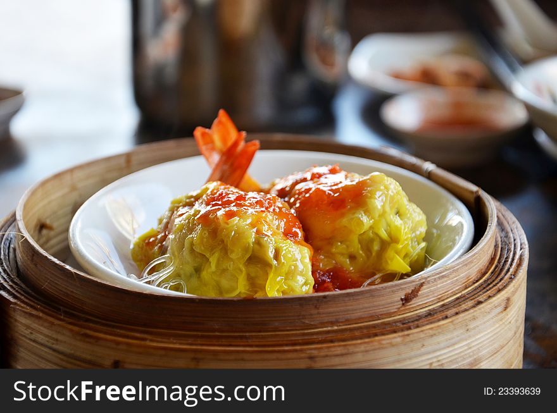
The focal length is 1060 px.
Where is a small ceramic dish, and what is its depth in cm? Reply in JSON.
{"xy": [185, 176], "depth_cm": 31.6}
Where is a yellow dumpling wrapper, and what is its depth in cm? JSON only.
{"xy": [230, 244], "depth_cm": 25.0}
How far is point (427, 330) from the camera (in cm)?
23.4
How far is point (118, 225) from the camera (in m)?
0.292
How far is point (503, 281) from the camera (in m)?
0.251
